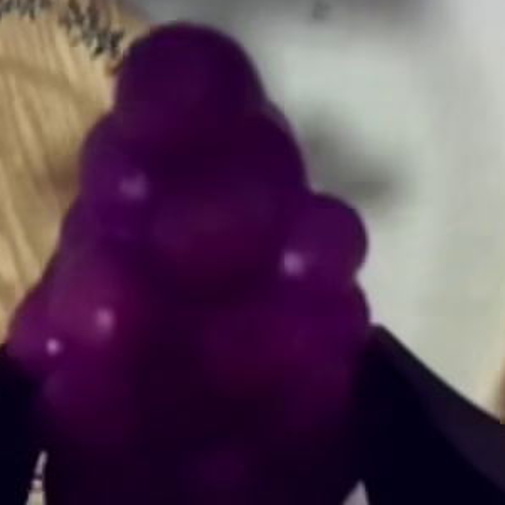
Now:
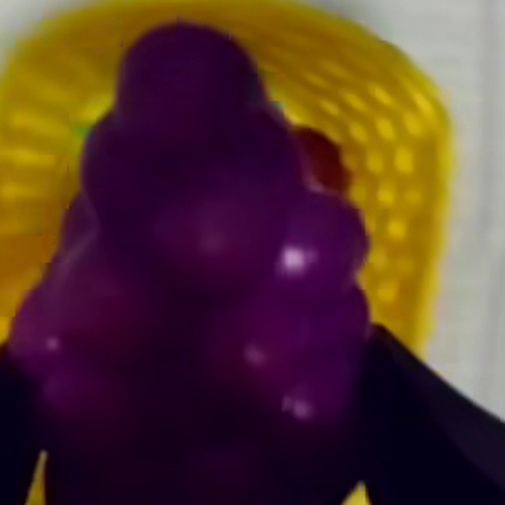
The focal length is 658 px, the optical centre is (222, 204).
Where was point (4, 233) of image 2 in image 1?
out of view
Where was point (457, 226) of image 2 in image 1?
out of view
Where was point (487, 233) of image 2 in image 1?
out of view
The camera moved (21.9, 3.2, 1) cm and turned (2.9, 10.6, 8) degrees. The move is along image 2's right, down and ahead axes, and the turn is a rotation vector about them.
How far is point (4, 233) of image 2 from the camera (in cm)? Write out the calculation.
Same point in image 1: out of view, so can't triangulate
Depth by eye ~ 25.0 cm
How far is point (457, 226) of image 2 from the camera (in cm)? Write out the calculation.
Same point in image 1: out of view, so can't triangulate
Depth by eye ~ 34.9 cm
